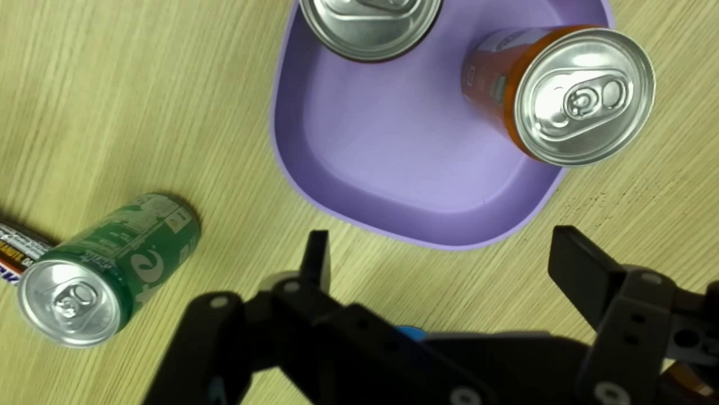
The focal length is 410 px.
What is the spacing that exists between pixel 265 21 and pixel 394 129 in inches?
4.21

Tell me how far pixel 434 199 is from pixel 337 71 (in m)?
0.111

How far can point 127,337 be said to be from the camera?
1.178 ft

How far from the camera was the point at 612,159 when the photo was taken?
11.02 inches

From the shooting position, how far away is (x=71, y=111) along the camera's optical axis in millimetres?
288

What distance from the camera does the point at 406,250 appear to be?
1.026 feet

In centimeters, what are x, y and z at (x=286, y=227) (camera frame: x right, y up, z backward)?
(-5.7, -1.9, -31.1)

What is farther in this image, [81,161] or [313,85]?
[81,161]

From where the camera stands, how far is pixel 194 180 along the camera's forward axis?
30.1cm

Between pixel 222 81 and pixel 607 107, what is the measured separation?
0.737 feet

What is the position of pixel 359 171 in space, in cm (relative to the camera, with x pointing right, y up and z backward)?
(-0.2, 2.2, -29.0)

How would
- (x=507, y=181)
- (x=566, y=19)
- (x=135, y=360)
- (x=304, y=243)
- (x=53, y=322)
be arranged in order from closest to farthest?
(x=53, y=322)
(x=566, y=19)
(x=507, y=181)
(x=304, y=243)
(x=135, y=360)

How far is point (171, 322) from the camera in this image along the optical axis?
0.350 meters

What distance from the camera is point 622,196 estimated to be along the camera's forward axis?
289 millimetres

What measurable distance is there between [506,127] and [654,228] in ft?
0.648

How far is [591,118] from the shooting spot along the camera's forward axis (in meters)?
0.165

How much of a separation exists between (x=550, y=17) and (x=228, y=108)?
8.38 inches

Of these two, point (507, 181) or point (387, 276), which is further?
point (387, 276)

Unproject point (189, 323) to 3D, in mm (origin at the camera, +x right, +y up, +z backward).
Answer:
(-42, -29, -100)

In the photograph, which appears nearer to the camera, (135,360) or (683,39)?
(683,39)

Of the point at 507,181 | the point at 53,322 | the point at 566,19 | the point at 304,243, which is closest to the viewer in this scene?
the point at 53,322

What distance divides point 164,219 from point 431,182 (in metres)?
0.185

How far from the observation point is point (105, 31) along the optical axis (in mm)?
267
